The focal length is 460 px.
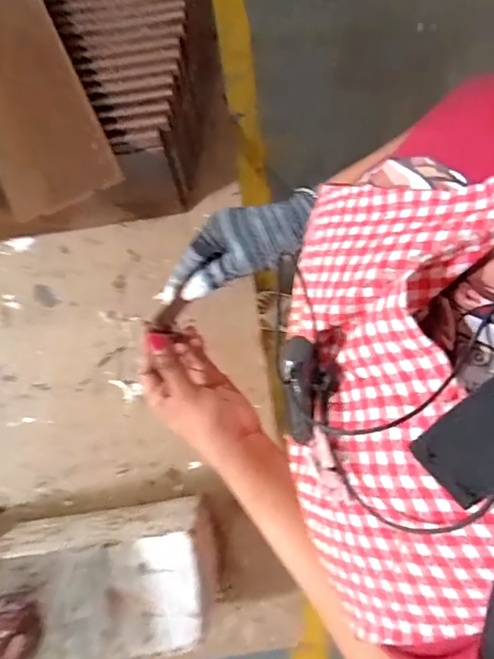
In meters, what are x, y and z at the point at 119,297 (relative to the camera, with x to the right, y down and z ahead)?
(-0.159, -0.045, 0.579)

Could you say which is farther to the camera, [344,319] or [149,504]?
[149,504]

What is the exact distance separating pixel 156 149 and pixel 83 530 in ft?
1.341

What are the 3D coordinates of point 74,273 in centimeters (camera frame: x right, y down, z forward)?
(-21.8, -7.5, 58.3)

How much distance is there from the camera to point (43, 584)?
48.8 centimetres

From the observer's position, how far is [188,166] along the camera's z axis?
547mm

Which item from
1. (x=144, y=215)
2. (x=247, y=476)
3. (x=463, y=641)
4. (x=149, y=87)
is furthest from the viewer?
(x=144, y=215)

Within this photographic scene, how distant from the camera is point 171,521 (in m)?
0.508

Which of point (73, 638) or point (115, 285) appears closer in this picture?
point (73, 638)

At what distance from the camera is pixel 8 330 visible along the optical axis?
0.586m

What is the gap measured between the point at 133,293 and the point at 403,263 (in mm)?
423

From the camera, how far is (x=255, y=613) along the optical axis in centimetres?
57.5

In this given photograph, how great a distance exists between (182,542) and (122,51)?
1.688 feet

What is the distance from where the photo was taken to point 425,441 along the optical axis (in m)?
0.187

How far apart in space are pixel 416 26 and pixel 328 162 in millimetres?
656

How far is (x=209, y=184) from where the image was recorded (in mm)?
589

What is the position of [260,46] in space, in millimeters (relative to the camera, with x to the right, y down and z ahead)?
(47, -982, 1476)

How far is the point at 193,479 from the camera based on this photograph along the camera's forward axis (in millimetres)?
577

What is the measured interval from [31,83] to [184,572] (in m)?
0.519

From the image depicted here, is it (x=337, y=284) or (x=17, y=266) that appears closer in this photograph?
(x=337, y=284)

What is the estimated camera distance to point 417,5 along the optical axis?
1.504 m

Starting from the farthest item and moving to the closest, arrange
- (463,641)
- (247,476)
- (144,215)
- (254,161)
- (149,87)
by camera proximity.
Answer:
(254,161), (144,215), (149,87), (247,476), (463,641)

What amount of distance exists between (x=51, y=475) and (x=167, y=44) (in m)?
0.520
